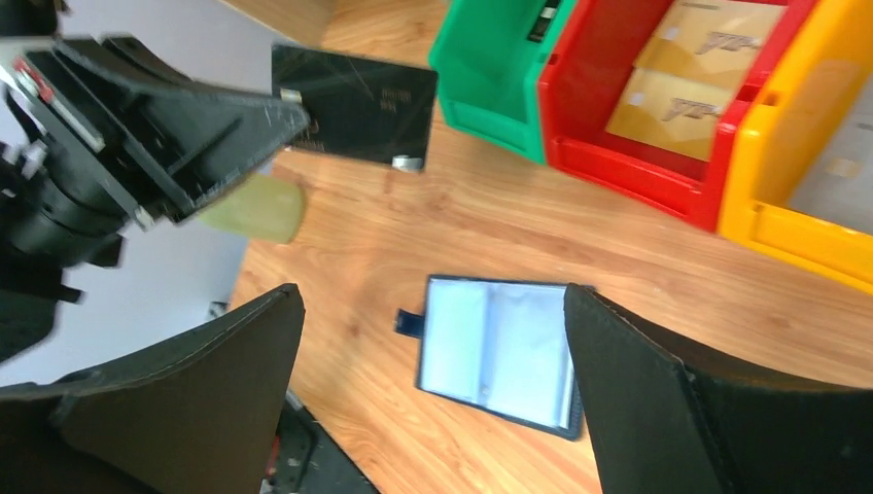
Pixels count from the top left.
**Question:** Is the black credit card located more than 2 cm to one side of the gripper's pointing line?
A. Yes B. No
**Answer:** A

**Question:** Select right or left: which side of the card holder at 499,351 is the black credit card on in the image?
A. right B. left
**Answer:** B

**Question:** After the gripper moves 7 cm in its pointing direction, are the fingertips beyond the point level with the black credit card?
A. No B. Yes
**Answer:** A

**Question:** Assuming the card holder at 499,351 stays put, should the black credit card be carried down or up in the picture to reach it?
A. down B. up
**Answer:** A

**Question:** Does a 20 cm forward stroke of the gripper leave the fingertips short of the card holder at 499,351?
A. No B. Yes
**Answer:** A

